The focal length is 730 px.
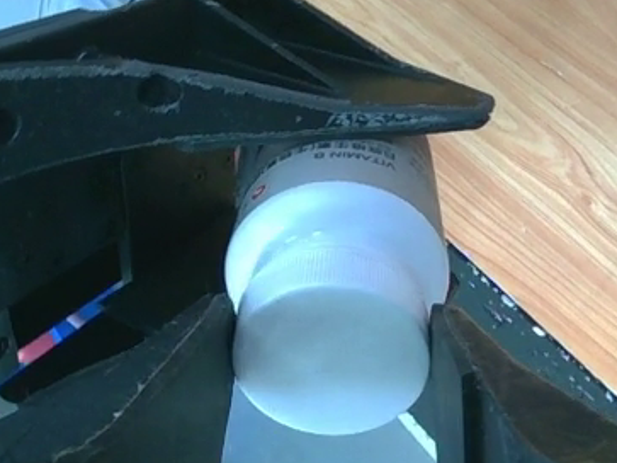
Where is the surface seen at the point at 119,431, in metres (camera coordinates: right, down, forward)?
(-0.021, 0.022, 0.083)

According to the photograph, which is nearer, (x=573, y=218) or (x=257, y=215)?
(x=257, y=215)

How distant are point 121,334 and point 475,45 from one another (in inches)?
10.54

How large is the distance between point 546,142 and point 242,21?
0.226 metres

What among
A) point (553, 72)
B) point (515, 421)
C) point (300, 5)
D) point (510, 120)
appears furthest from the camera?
point (510, 120)

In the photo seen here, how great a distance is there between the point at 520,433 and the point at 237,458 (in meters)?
0.614

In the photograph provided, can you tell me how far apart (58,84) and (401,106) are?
0.075 meters

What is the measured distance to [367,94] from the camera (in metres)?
0.172

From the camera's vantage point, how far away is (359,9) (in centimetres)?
44.1

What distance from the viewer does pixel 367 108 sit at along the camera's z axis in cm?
16.8

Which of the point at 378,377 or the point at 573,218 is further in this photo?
the point at 573,218

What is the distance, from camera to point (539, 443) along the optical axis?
0.239 feet

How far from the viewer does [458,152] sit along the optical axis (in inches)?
15.95

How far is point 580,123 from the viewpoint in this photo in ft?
1.135

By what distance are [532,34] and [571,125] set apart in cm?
5.0

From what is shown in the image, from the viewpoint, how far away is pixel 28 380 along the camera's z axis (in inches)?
7.01

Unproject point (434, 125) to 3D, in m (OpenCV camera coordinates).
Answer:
(0.030, -0.025, 0.172)

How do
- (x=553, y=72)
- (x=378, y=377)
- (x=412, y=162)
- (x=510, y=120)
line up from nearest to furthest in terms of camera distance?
(x=378, y=377), (x=412, y=162), (x=553, y=72), (x=510, y=120)

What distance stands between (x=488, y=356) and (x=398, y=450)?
40.7 centimetres

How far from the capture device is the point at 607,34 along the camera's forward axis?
32.6cm

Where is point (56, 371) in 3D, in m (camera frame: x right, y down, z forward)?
(-0.060, 0.034, 0.180)

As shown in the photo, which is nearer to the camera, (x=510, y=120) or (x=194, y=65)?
(x=194, y=65)

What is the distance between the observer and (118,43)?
170 millimetres
